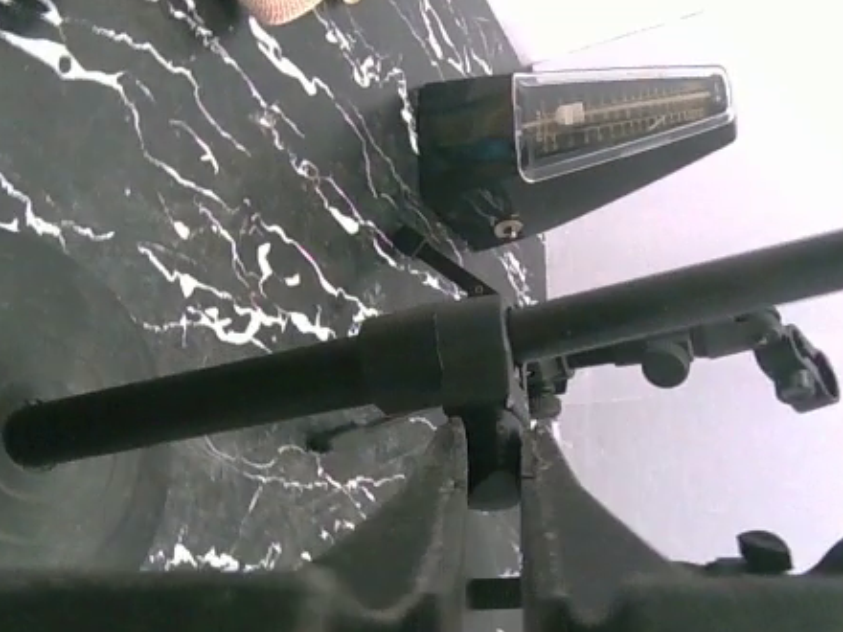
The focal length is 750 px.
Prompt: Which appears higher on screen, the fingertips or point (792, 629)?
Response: the fingertips

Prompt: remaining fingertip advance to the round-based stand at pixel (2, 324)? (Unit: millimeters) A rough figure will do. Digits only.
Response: 43

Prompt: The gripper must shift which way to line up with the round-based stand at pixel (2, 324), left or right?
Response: left

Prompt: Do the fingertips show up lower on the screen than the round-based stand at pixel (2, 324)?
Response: yes

